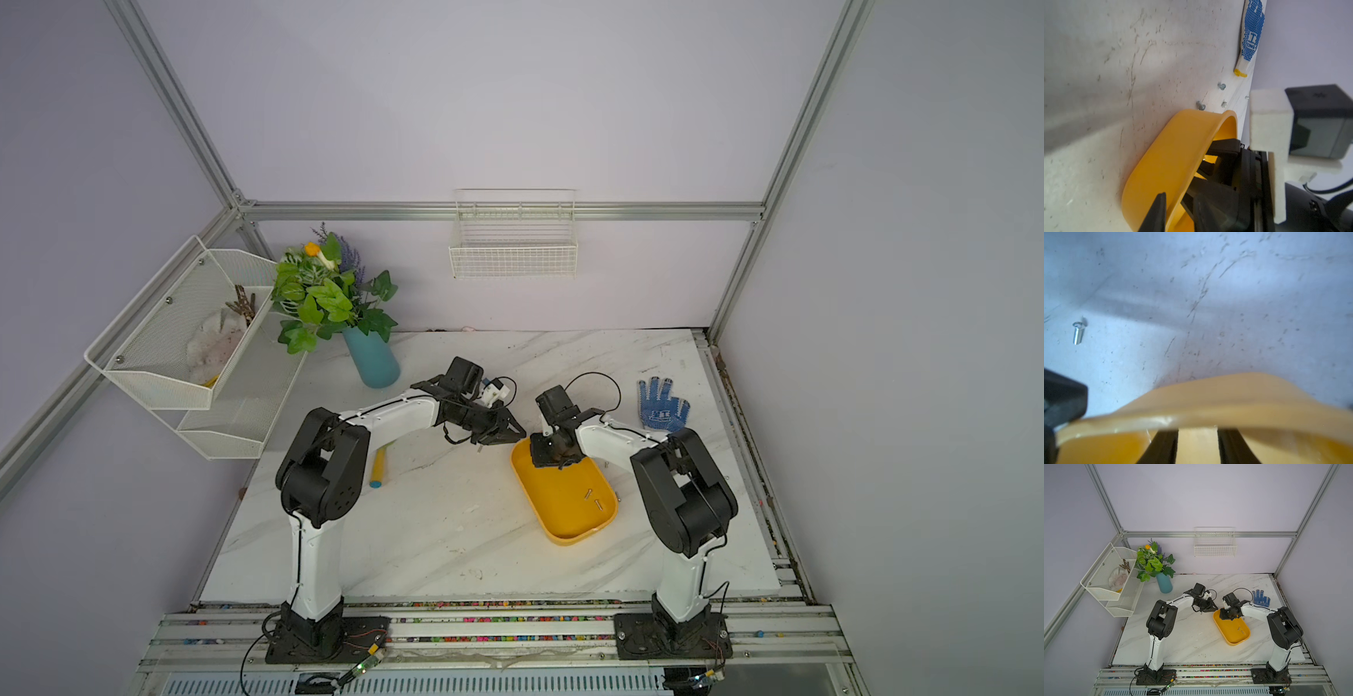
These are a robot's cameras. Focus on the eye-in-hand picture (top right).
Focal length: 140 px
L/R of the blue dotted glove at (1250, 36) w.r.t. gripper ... right
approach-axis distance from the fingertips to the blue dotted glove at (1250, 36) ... 12 inches
